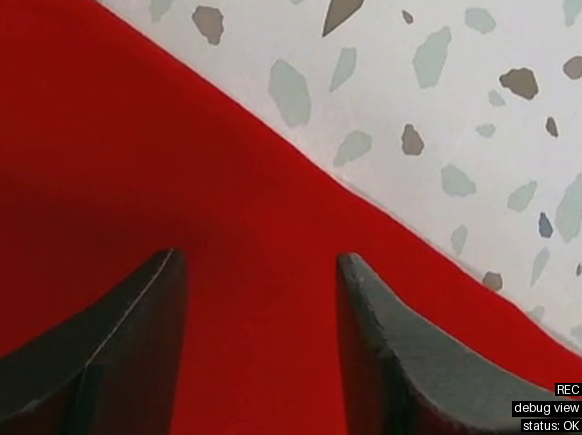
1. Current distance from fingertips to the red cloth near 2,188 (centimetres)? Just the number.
6.4
